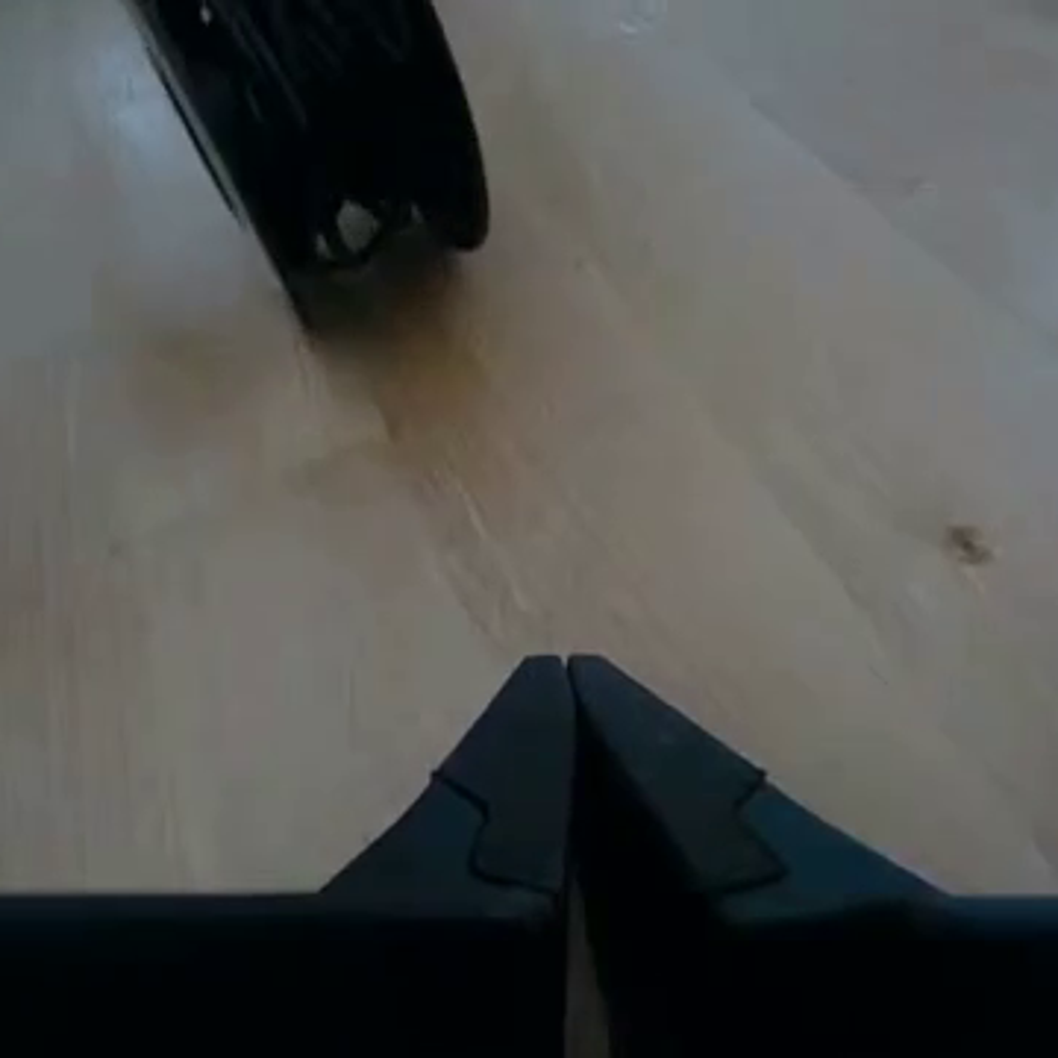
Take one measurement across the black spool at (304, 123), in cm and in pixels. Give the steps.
Physical span ≈ 4.2 cm
Endpoints: (202, 153), (459, 80)
Apparent span = √((459 - 202)² + (153 - 80)²) = 267 px
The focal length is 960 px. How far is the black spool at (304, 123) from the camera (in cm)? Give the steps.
Distance = focal length × physical span / apparent span = 960 × 4.2 / 267 = 15.1 cm
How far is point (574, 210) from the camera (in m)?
0.172
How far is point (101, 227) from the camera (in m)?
0.205
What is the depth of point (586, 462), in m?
0.137
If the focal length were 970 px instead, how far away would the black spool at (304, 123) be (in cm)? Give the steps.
Distance = focal length × physical span / apparent span = 970 × 4.2 / 267 = 15.3 cm
